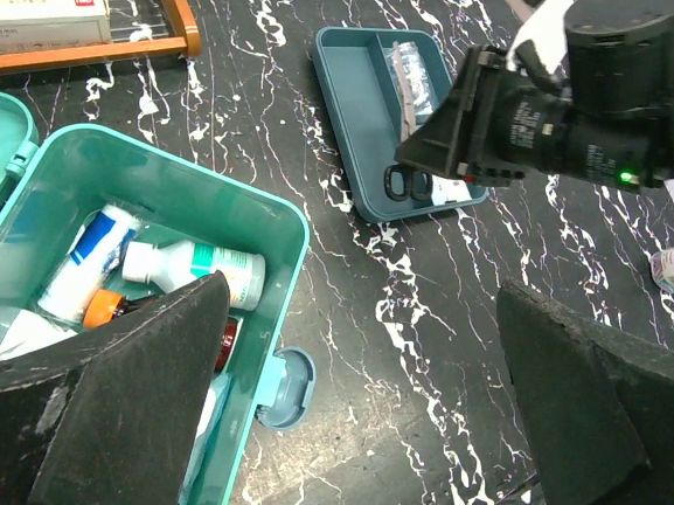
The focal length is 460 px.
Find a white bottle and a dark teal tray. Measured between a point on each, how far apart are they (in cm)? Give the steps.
White bottle: pixel (172, 265), depth ≈ 33.0 cm
Dark teal tray: pixel (354, 77), depth ≈ 50.3 cm
Gap across the image ≈ 23.1 cm
Depth gap = 50.3 − 33.0 = 17.3 cm
Total distance = √(gap across the image² + depth gap²) = √(23.1² + 17.3²) = 28.9 cm
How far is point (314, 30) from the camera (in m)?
0.502
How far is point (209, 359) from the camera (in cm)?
13.2
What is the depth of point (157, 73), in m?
0.414
